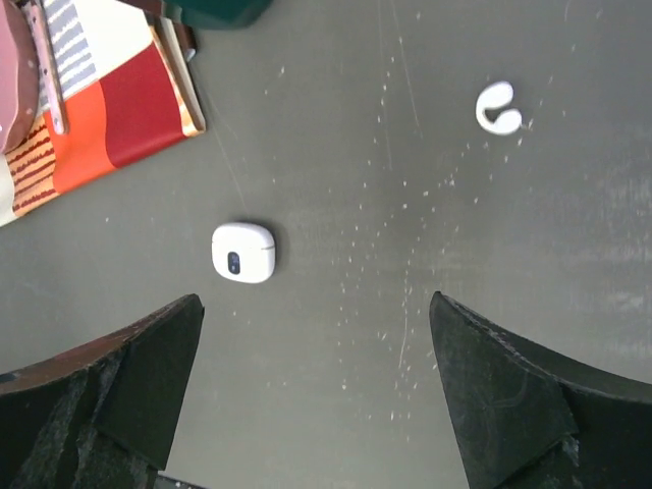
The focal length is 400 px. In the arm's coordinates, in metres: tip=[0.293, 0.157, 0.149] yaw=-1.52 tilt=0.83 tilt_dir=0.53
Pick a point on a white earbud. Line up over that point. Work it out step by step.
White earbud: at (496, 96)
Where the gripper would land: (408, 251)
Error right in the image ≈ 0.050 m
Error up in the image ≈ 0.093 m
Image right, in the arm's axes = (cos(yaw), sin(yaw)) = (cos(-1.52), sin(-1.52)) = (0.051, -0.999)
Image up, in the arm's axes = (-sin(yaw), cos(yaw)) = (0.999, 0.051)
Move = error right × image right + error up × image up = 0.050 × (0.051, -0.999) + 0.093 × (0.999, 0.051) = (0.095, -0.045) m
Goal = tip + move = (0.293, 0.157) + (0.095, -0.045) = (0.388, 0.112) m
Distance to move = √(0.095² + (-0.045)²) = 0.105 m
Already lined up (within 0.02 m)? 0.105 ≥ 0.02, so no
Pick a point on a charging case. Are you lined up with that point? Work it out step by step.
Charging case: at (242, 245)
Where the gripper would land: (408, 251)
Error right in the image ≈ -0.118 m
Error up in the image ≈ -0.002 m
Image right, in the arm's axes = (cos(yaw), sin(yaw)) = (cos(-1.52), sin(-1.52)) = (0.051, -0.999)
Image up, in the arm's axes = (-sin(yaw), cos(yaw)) = (0.999, 0.051)
Move = error right × image right + error up × image up = -0.118 × (0.051, -0.999) + (-0.002) × (0.999, 0.051) = (-0.008, 0.118) m
Goal = tip + move = (0.293, 0.157) + (-0.008, 0.118) = (0.285, 0.275) m
Distance to move = √((-0.008)² + 0.118²) = 0.118 m
Lined up (within 0.02 m)? 0.118 ≥ 0.02, so no
